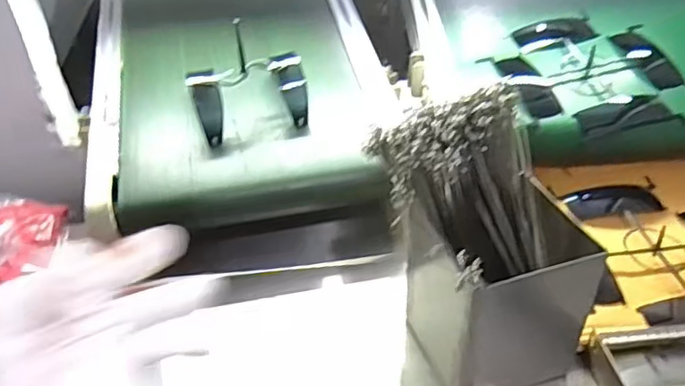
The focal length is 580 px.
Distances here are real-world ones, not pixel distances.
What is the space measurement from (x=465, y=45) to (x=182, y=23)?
24.94 inches

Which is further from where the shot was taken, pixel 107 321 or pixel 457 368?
pixel 457 368

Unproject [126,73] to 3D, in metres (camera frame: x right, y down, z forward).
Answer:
(-0.377, -0.208, 1.017)

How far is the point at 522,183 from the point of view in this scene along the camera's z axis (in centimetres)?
69.4

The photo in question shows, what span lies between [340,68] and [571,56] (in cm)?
40.3

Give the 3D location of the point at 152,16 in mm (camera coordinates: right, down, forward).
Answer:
(-358, -332, 1101)

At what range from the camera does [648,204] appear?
3.276 ft

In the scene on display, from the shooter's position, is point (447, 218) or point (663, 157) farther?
point (663, 157)

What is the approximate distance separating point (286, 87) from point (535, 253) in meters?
0.452

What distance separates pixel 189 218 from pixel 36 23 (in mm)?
493

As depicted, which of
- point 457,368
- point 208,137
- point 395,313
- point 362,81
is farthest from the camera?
point 362,81

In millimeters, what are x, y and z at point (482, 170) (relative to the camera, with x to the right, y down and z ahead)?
(145, -23, 615)

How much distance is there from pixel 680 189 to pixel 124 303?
942mm

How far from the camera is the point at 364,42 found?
107.1 cm

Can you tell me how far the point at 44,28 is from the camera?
1.027 meters

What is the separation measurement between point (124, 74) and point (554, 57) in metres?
0.752

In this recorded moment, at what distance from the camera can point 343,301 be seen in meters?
0.808

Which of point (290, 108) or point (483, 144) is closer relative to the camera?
point (483, 144)

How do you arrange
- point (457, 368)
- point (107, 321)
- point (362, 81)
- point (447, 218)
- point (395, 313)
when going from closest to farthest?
1. point (107, 321)
2. point (447, 218)
3. point (457, 368)
4. point (395, 313)
5. point (362, 81)

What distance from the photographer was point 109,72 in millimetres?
1016

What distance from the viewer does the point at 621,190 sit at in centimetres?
101.0

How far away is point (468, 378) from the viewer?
0.654 metres

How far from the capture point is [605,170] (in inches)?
38.46
